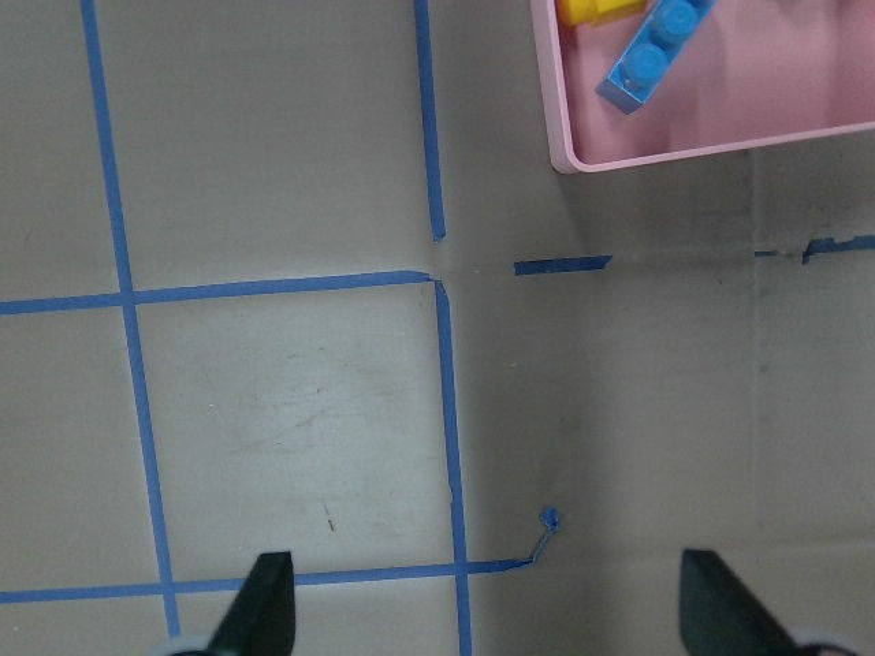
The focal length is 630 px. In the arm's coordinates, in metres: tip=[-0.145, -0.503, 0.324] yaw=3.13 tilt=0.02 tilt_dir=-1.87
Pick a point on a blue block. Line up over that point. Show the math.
Blue block: pixel (654, 55)
Going straight down, the gripper lands at: (458, 364)
Gap right in the picture ~ 0.127 m
Gap up in the picture ~ 0.204 m
Picture right, in the arm's axes = (cos(yaw), sin(yaw)) = (cos(3.13), sin(3.13)) = (-1.000, 0.012)
Picture up, in the arm's axes = (-sin(yaw), cos(yaw)) = (-0.012, -1.000)
Move = gap right * picture right + gap up * picture up = 0.127 * (-1.000, 0.012) + 0.204 * (-0.012, -1.000) = (-0.129, -0.202) m
New position = tip + move = (-0.145, -0.503) + (-0.129, -0.202) = (-0.274, -0.705) m
Distance to move = sqrt((-0.129)**2 + (-0.202)**2) = 0.240 m
Lined up already (within 0.02 m)? 0.240 >= 0.02, so no
